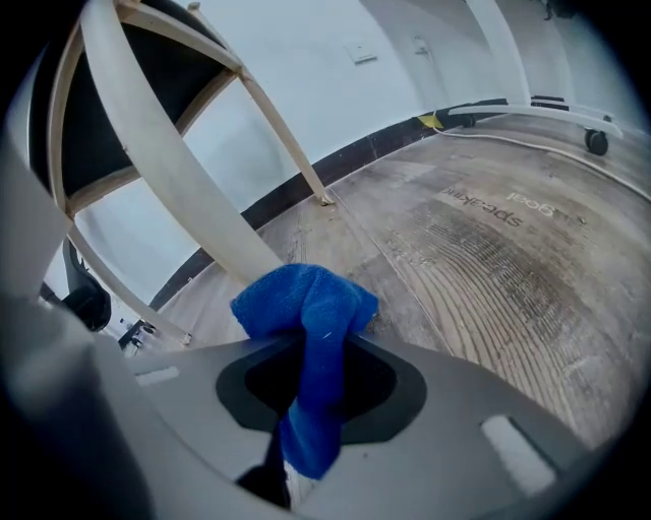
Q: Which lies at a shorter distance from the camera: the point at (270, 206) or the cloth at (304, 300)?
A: The cloth at (304, 300) is nearer the lens.
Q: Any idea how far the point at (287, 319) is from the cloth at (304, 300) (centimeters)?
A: About 1.7 cm, straight-line.
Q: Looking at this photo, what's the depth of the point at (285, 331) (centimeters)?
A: I'd estimate 9.2 cm.
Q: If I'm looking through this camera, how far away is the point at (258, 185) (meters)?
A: I'd say 0.486 m.
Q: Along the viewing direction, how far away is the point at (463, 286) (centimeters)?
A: Roughly 9.2 cm from the viewpoint.
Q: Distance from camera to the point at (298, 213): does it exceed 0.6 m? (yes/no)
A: No.
